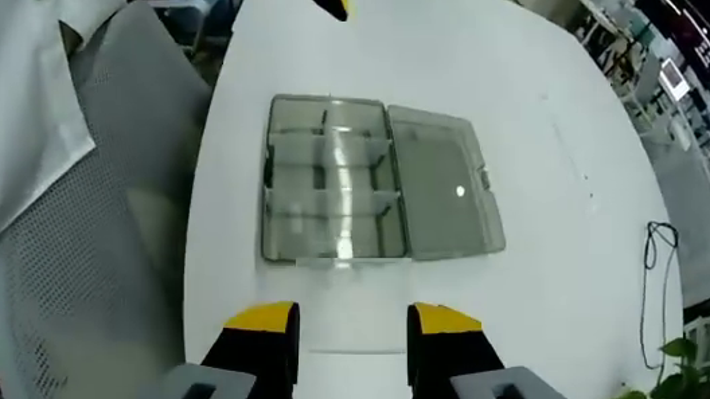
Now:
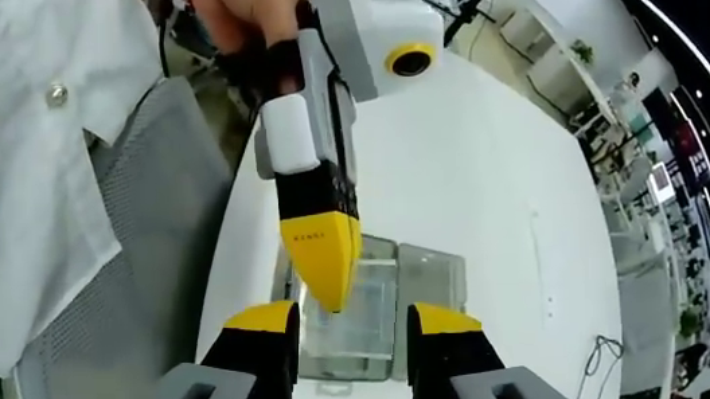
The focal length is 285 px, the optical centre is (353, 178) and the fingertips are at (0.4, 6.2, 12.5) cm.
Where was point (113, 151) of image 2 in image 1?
[88, 59]
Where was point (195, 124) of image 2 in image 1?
[164, 41]
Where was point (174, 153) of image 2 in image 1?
[144, 63]
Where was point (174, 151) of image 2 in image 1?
[144, 60]
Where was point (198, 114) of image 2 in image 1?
[166, 34]
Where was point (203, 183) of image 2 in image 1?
[180, 95]
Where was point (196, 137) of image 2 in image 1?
[167, 52]
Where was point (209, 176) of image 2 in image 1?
[184, 89]
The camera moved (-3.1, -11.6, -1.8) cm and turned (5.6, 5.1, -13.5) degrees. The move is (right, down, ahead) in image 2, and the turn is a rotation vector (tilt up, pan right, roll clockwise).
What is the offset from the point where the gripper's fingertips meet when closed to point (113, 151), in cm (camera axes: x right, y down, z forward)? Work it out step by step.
Match in image 1: (88, 59)
Lens distortion: too large to triangulate
Estimated depth ~ 15.3 cm
Right of the camera ~ -17.5 cm
Down from the camera ~ -2.0 cm
Offset = (right, down, depth) - fingertips = (-17.5, -2.0, 15.3) - (0.4, 6.2, 12.5) = (-17.9, -8.2, 2.8) cm
Between the fingers? no
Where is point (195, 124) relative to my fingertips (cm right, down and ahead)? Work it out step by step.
Match in image 1: (164, 41)
Lens distortion: too large to triangulate
Estimated depth ~ 24.0 cm
Right of the camera ~ -15.1 cm
Down from the camera ~ -5.2 cm
Offset = (right, down, depth) - fingertips = (-15.1, -5.2, 24.0) - (0.4, 6.2, 12.5) = (-15.5, -11.4, 11.5) cm
Between the fingers? no
